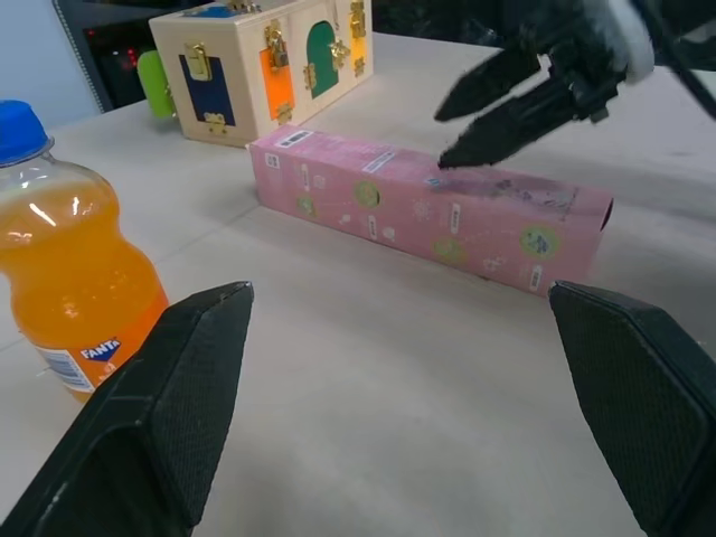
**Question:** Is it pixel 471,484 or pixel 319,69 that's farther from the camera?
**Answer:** Pixel 319,69.

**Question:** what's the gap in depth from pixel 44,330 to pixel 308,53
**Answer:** 30.7 cm.

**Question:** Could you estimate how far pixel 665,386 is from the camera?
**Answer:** 6.3 cm.

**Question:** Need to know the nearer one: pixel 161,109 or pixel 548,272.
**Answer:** Pixel 548,272.

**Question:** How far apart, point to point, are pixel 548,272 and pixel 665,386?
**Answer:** 19.4 cm.

